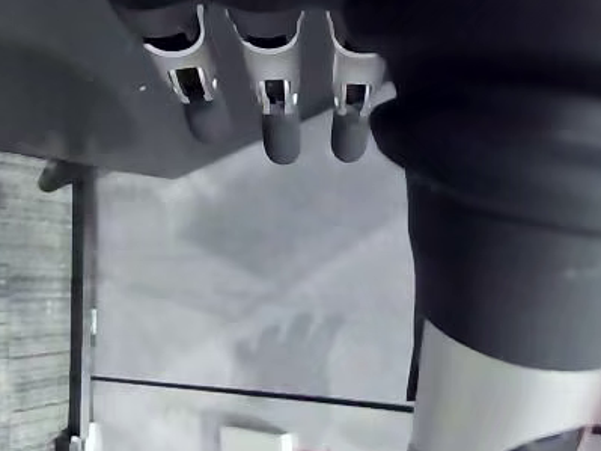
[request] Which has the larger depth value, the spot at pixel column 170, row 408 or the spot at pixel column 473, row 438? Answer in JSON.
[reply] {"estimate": "spot at pixel column 170, row 408"}
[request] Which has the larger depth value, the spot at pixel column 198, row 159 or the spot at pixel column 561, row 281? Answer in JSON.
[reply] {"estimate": "spot at pixel column 198, row 159"}
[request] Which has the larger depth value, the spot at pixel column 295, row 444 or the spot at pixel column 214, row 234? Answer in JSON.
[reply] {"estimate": "spot at pixel column 214, row 234"}
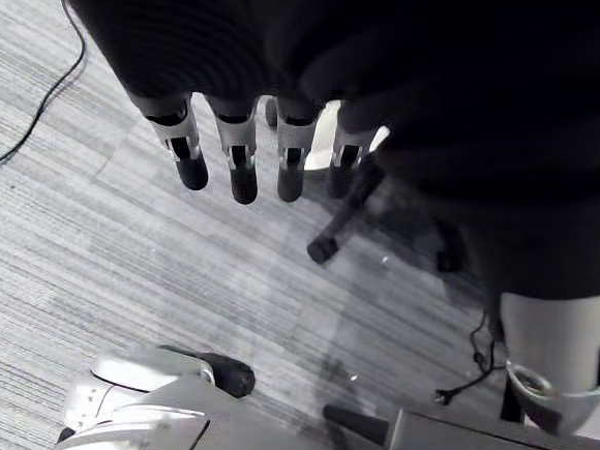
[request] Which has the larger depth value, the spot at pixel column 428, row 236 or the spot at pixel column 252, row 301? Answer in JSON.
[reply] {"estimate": "spot at pixel column 428, row 236"}
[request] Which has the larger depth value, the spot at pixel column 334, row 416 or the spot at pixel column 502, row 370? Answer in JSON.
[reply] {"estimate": "spot at pixel column 502, row 370"}
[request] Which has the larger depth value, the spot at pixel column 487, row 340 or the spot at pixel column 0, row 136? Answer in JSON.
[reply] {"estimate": "spot at pixel column 487, row 340"}
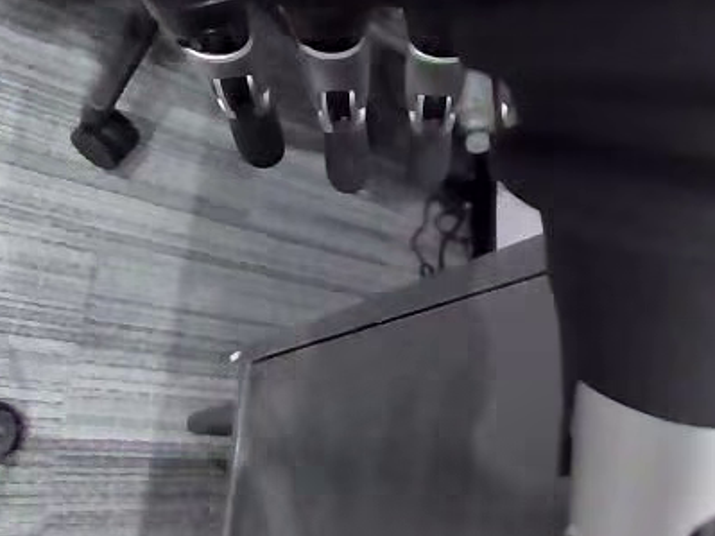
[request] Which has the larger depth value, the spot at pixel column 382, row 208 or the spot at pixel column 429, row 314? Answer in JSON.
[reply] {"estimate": "spot at pixel column 382, row 208"}
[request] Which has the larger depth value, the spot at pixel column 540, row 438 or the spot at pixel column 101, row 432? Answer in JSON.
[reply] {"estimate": "spot at pixel column 101, row 432"}
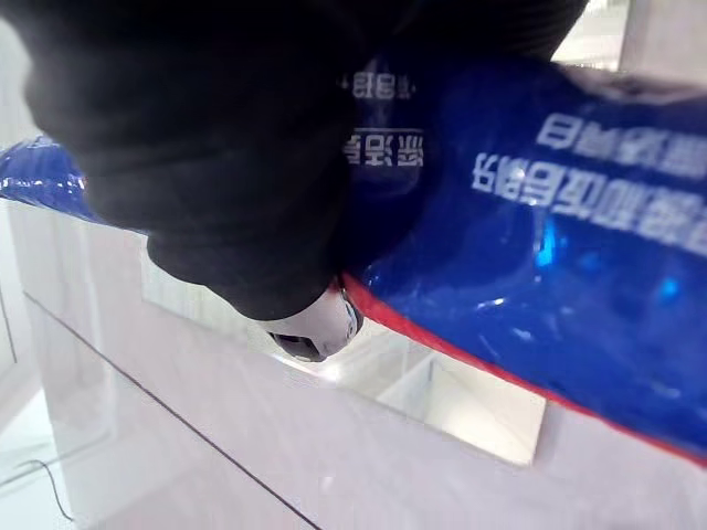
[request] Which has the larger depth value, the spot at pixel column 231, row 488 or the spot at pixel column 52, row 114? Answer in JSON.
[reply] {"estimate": "spot at pixel column 231, row 488"}
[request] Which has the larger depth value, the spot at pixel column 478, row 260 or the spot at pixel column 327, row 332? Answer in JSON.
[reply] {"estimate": "spot at pixel column 327, row 332"}
